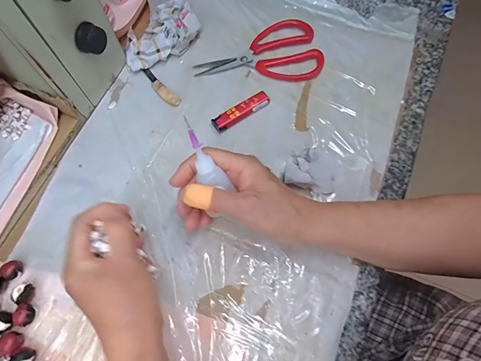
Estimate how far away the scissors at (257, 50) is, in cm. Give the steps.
Opposite edges: (192, 67), (323, 66)
True span parallel to the image plane ≈ 17.4 cm
Span in the image = sqrt((323 - 192)^2 + (67 - 66)^2) = 131 px
Focal length ≈ 330 px
Distance = focal length * true span / span in the image = 330 * 17.4 / 131 = 43.8 cm
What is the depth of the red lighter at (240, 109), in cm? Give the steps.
Opposite edges: (214, 127), (267, 95)
True span parallel to the image plane ≈ 7.5 cm
Span in the image = sqrt((267 - 214)^2 + (127 - 95)^2) = 62 px
Distance = focal length * true span / span in the image = 330 * 7.5 / 62 = 39.9 cm
